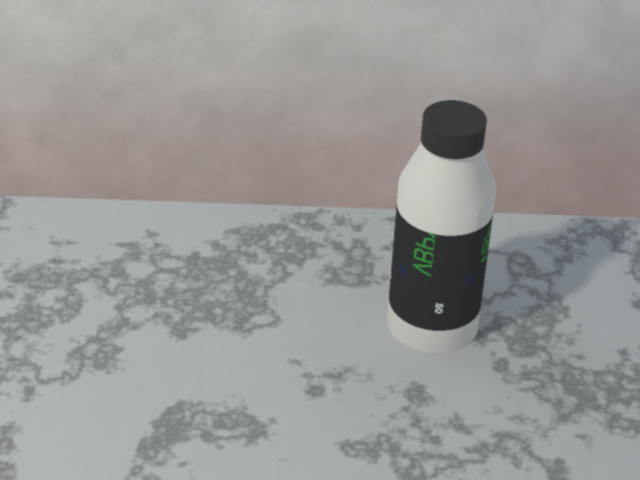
Q1. how about the bottle near (x=442, y=232), is it farther than 70 inches from the camera
Return JSON.
A1. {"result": false}

Q2. Please tell me the depth of the spot at pixel (x=227, y=23) as seen from the camera. In inches, please. Return JSON.
A2. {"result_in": 36.2}

Q3. The spot at pixel (x=389, y=229) closer than 20 inches to the lens? Return JSON.
A3. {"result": false}

